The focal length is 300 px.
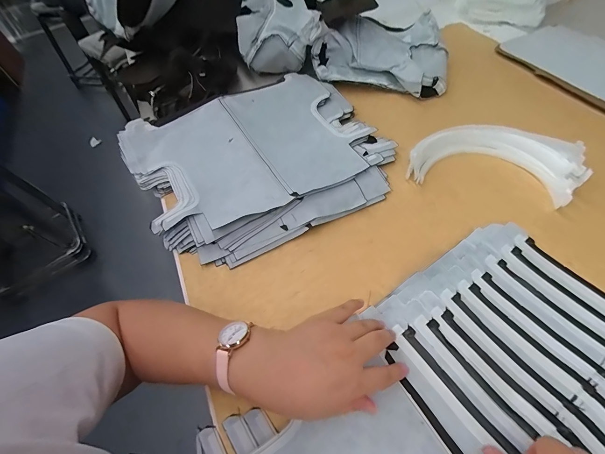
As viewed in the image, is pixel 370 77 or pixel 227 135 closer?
pixel 227 135

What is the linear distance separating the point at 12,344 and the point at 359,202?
1.318 ft

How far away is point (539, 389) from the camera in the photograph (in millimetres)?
289

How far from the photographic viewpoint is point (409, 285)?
35.7 cm

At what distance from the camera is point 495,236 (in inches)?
15.31

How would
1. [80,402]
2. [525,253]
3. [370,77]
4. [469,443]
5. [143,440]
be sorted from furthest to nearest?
[370,77]
[143,440]
[525,253]
[469,443]
[80,402]

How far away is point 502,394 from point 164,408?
0.454 metres

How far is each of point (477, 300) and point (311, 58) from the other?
0.524 meters

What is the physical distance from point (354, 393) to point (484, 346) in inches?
6.35

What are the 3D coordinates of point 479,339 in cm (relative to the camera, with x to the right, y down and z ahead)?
(19.2, 12.2, 32.2)

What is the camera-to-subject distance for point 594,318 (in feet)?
1.071

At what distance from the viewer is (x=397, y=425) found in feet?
0.921

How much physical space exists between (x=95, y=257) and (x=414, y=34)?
152.5 cm

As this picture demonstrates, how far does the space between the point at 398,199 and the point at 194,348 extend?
0.339 metres

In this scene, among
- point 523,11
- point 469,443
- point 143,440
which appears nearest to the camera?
point 469,443

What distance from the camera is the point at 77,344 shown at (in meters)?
0.263

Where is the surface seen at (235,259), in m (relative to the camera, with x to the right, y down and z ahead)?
(-0.092, 0.045, 0.408)

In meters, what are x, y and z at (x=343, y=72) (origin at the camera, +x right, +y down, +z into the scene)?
(0.084, -0.314, 0.603)

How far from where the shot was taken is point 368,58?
23.02 inches

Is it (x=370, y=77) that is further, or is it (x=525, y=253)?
(x=370, y=77)

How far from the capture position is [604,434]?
10.37 inches

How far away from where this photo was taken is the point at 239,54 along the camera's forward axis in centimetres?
64.9

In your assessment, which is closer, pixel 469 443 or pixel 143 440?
pixel 469 443
